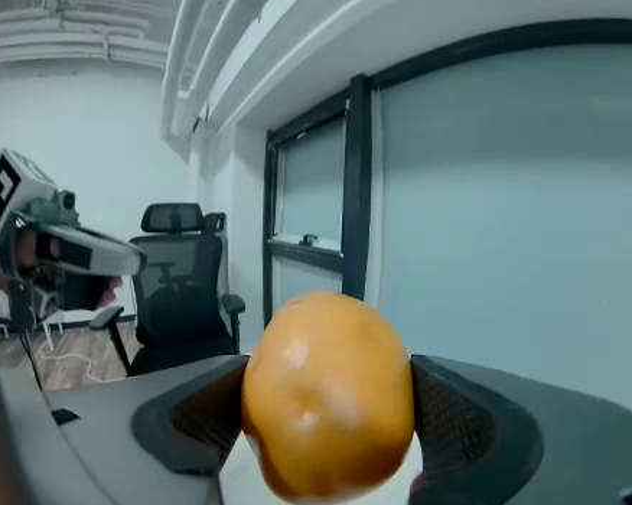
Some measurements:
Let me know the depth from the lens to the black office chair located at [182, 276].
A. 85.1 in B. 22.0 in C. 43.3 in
C.
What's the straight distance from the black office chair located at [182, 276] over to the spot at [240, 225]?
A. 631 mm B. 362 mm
A.
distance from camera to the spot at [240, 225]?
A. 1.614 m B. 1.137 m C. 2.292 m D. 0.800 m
A.
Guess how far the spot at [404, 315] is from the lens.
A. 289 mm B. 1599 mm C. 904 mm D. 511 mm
C.
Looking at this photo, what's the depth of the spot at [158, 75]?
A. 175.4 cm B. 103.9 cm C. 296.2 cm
A.
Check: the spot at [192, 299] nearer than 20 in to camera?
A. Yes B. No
B.
